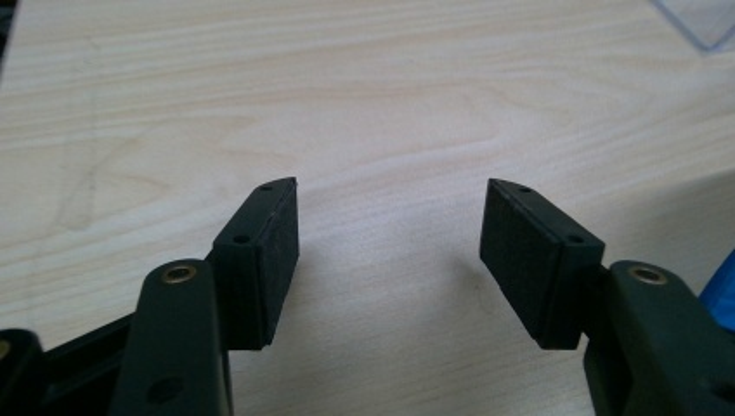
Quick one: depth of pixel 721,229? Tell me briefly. 12.0 cm, roughly.
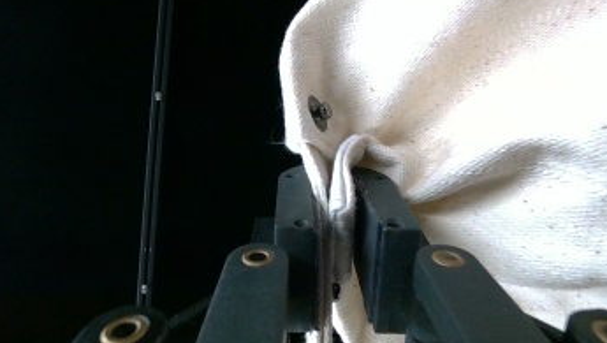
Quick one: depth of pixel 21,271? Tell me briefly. 103.9 cm, roughly.
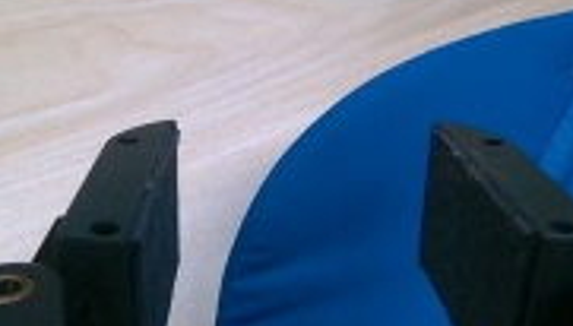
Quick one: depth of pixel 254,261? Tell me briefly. 13.3 cm, roughly.
